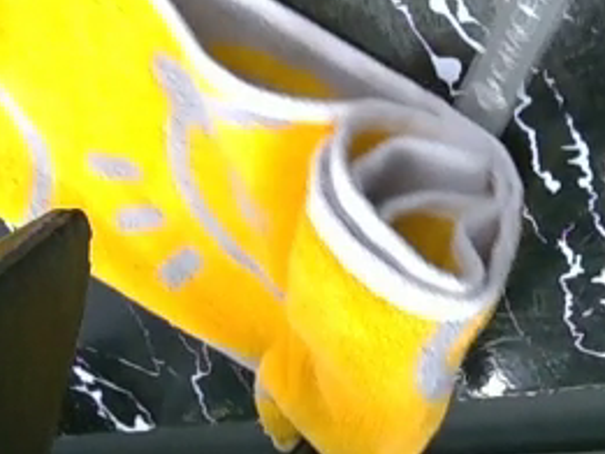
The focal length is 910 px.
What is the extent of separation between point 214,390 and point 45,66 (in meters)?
0.134

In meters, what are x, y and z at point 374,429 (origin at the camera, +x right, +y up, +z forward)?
(0.018, -0.050, 0.233)

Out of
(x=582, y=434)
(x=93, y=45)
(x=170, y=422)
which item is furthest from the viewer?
(x=170, y=422)

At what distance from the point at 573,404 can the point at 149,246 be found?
13.8 centimetres

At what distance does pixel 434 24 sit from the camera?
0.688 ft

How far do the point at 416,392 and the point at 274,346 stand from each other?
2.61 inches

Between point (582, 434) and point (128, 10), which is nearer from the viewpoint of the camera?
point (128, 10)

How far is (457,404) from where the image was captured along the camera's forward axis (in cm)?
29.0

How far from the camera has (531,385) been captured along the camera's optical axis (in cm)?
26.3

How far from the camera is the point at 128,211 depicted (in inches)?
11.36

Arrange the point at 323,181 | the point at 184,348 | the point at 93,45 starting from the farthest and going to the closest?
the point at 184,348, the point at 93,45, the point at 323,181

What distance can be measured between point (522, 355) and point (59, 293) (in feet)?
0.514

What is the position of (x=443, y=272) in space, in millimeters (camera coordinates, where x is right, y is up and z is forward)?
(30, -9, 196)

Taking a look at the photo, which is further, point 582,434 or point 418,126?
point 582,434

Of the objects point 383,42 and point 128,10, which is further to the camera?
point 128,10

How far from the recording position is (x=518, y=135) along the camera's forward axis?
0.217 m

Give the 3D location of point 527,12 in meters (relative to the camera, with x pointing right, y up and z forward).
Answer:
(0.050, 0.048, 0.197)

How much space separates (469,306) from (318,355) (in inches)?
1.91

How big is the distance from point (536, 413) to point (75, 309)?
0.174 metres

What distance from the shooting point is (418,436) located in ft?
0.758

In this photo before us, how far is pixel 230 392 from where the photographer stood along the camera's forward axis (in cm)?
33.4

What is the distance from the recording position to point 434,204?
207 millimetres

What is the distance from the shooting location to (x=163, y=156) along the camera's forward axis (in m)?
0.266
